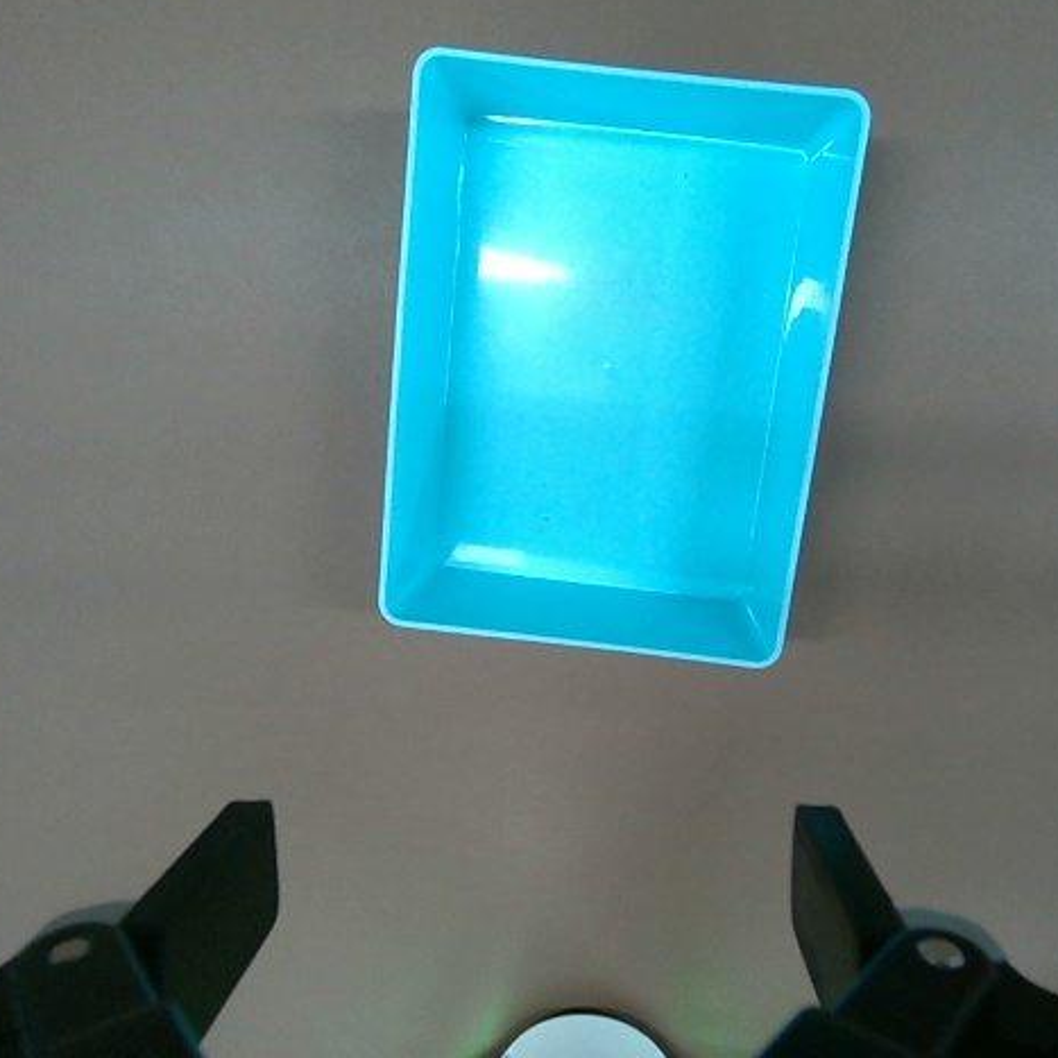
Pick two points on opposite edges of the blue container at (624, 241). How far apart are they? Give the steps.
Actual size ≈ 32.1 cm
Opposite edges: (585, 644), (644, 72)
Size in the image = √((644 - 585)² + (644 - 72)²) = 575 px
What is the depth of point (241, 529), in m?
0.620
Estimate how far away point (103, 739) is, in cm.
66.0
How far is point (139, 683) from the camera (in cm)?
64.8
